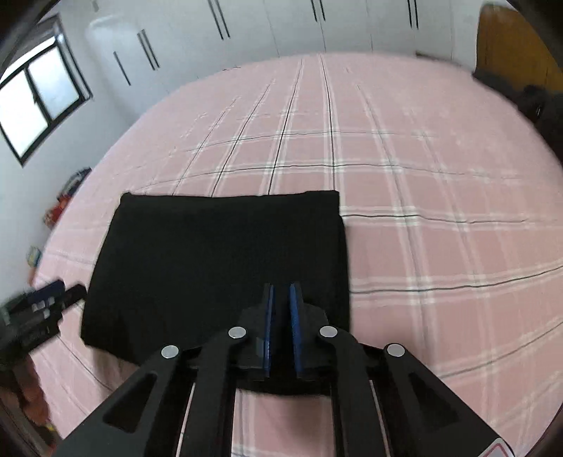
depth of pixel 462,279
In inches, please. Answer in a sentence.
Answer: From where the picture was taken, pixel 462,279 is about 6.5 inches away.
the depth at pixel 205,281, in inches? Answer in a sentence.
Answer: The distance from the camera to pixel 205,281 is 8.3 inches.
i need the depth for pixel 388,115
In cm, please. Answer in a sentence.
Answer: The z-distance from the camera to pixel 388,115 is 34.2 centimeters.
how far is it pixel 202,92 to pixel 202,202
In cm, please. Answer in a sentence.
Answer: The segment joining pixel 202,92 and pixel 202,202 has a length of 69.4 centimeters.
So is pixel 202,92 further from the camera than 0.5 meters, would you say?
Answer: yep
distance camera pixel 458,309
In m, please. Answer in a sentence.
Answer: Pixel 458,309 appears at a camera distance of 0.152 meters.
